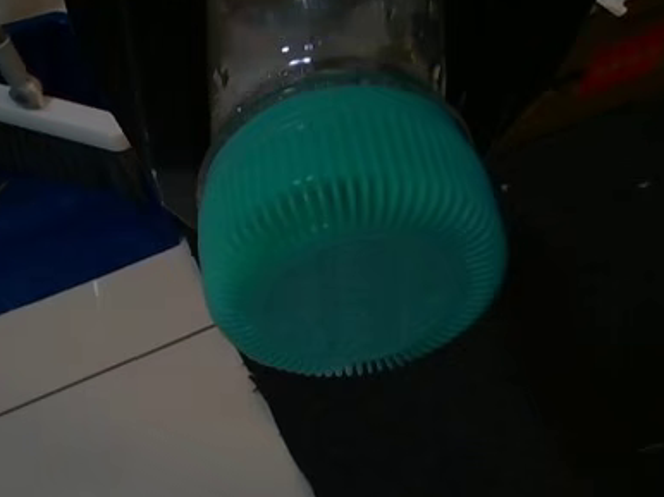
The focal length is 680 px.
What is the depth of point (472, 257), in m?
0.064
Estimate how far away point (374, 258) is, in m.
0.063
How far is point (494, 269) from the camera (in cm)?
6.6
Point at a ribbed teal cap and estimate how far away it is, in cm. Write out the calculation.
Location: (355, 245)
Opposite edges: (200, 253), (497, 203)
Size in pixels = √((497 − 200)² + (253 − 203)²) = 301 px
Real size ≈ 2.9 cm
Distance = focal length × real size ÷ size in pixels = 680 × 2.9 ÷ 301 = 6.6 cm
